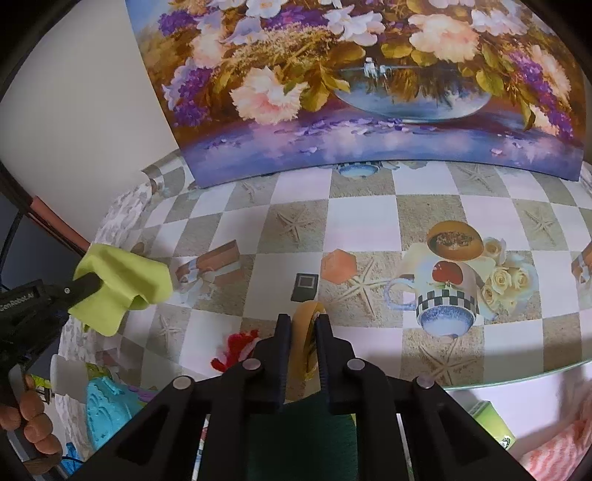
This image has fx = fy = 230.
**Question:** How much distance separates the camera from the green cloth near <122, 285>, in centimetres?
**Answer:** 14.3 centimetres

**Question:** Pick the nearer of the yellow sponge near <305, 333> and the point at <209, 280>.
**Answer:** the yellow sponge near <305, 333>

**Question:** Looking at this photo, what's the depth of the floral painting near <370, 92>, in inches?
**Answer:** 6.8 inches

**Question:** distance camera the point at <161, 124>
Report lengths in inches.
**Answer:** 12.9 inches

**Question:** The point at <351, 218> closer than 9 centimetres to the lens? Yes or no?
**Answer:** no

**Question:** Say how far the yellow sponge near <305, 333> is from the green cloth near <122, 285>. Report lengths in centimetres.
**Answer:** 15.3 centimetres

